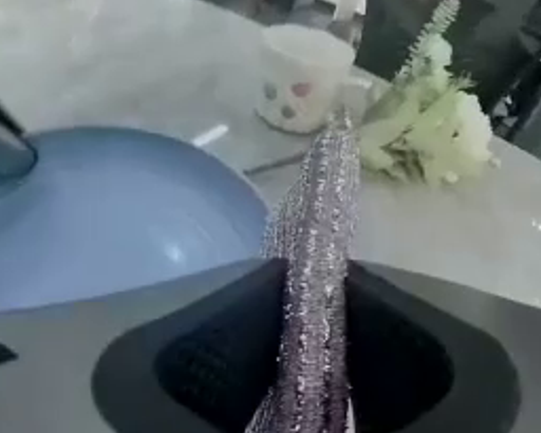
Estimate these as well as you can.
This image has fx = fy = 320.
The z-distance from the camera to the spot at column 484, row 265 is 24.6 cm.
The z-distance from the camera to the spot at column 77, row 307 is 7.2 cm.
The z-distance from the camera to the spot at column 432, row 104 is 28.5 cm.
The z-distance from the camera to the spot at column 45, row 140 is 22.5 cm.
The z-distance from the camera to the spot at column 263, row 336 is 9.9 cm.
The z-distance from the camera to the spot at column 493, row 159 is 34.0 cm.
